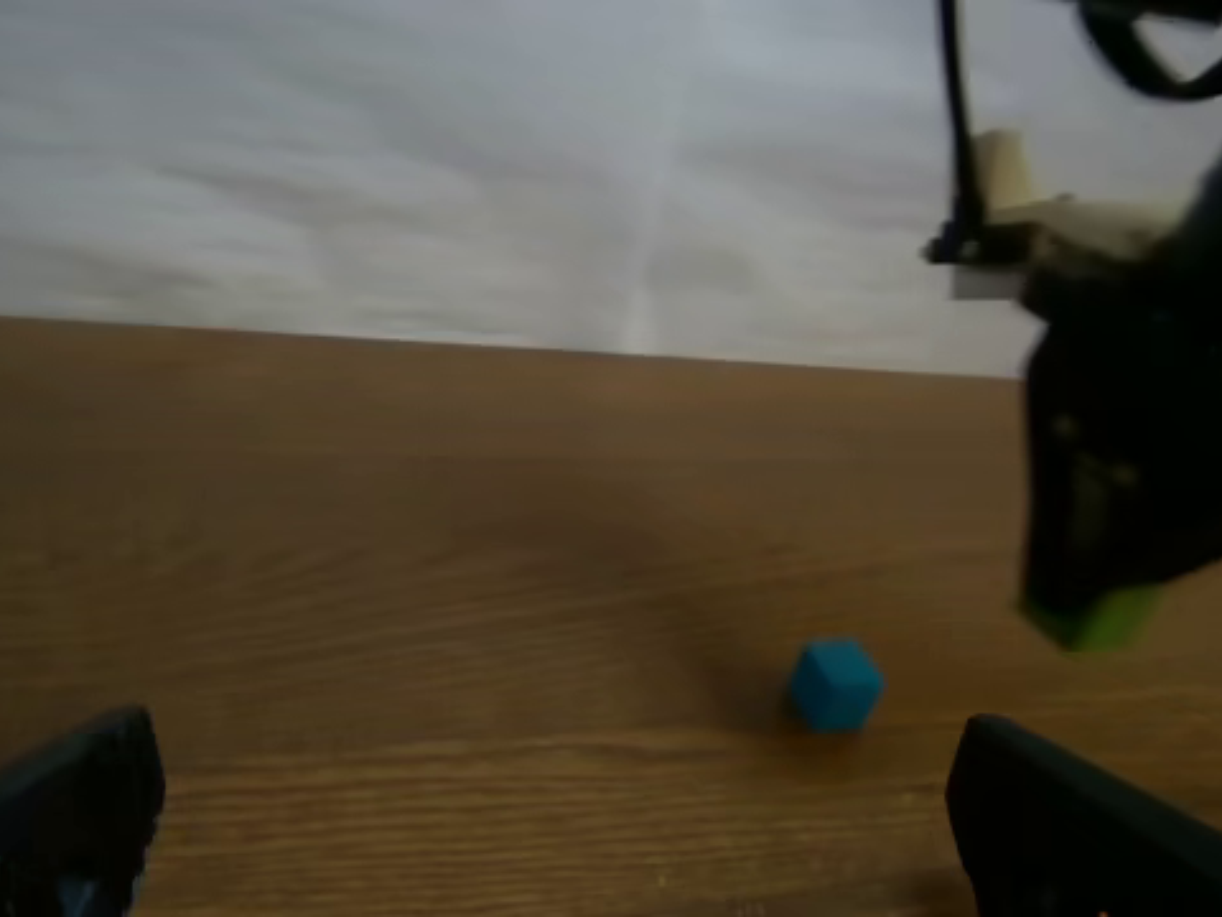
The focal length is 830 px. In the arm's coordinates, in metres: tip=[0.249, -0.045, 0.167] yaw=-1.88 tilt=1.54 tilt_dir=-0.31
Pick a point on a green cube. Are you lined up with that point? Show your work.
Green cube: at (1090, 612)
Spot straight below the gripper: below the picture
Offset right in the picture ≈ 0.166 m
Offset up in the picture ≈ 0.138 m
Picture right, in the arm's axes = (cos(yaw), sin(yaw)) = (cos(-1.88), sin(-1.88)) = (-0.304, -0.953)
Picture up, in the arm's axes = (-sin(yaw), cos(yaw)) = (0.953, -0.304)
Move = offset right × picture right + offset up × picture up = 0.166 × (-0.304, -0.953) + 0.138 × (0.953, -0.304) = (0.081, -0.200) m
Goal = tip + move = (0.249, -0.045) + (0.081, -0.200) = (0.330, -0.245) m
Distance to move = √(0.081² + (-0.200)²) = 0.216 m
Lined up (within 0.02 m)? 0.216 ≥ 0.02, so no
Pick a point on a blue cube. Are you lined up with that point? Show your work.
Blue cube: at (831, 683)
Spot straight below the gripper: below the picture
Offset right in the picture ≈ 0.132 m
Offset up in the picture ≈ 0.198 m
Picture right, in the arm's axes = (cos(yaw), sin(yaw)) = (cos(-1.88), sin(-1.88)) = (-0.304, -0.953)
Picture up, in the arm's axes = (-sin(yaw), cos(yaw)) = (0.953, -0.304)
Move = offset right × picture right + offset up × picture up = 0.132 × (-0.304, -0.953) + 0.198 × (0.953, -0.304) = (0.149, -0.186) m
Goal = tip + move = (0.249, -0.045) + (0.149, -0.186) = (0.398, -0.231) m
Distance to move = √(0.149² + (-0.186)²) = 0.238 m
Lined up (within 0.02 m)? 0.238 ≥ 0.02, so no
